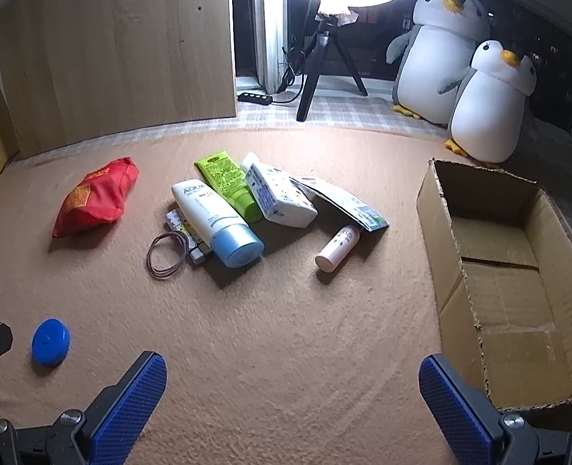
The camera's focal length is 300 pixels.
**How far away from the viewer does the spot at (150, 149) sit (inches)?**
Estimated at 17.4in.

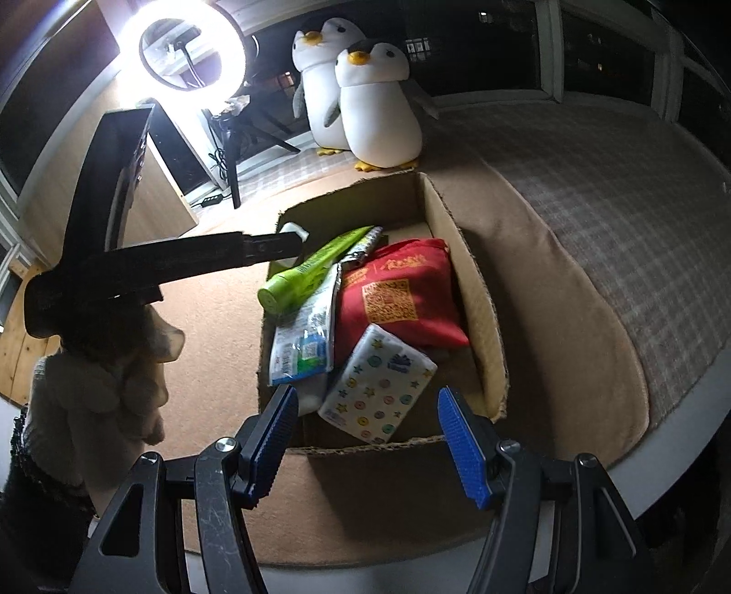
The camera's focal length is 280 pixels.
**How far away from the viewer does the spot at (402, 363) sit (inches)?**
Estimated at 7.2in.

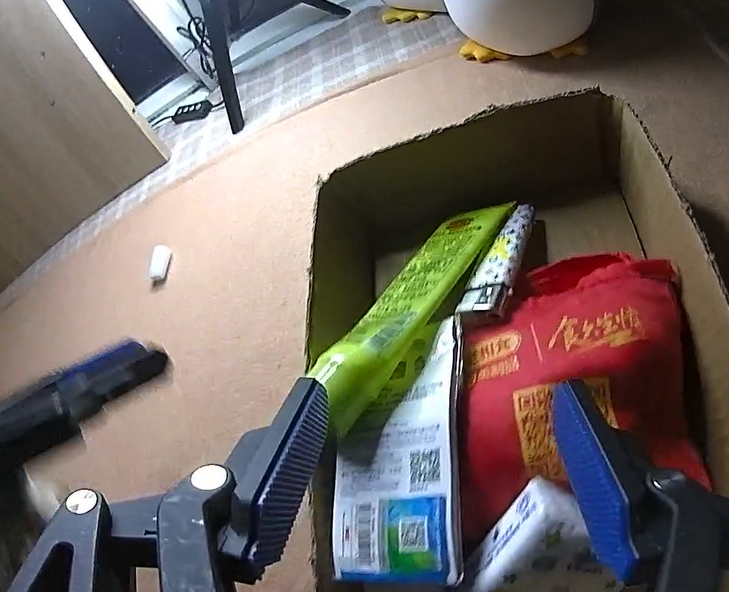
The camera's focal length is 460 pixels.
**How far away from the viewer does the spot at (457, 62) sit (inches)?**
Estimated at 13.6in.

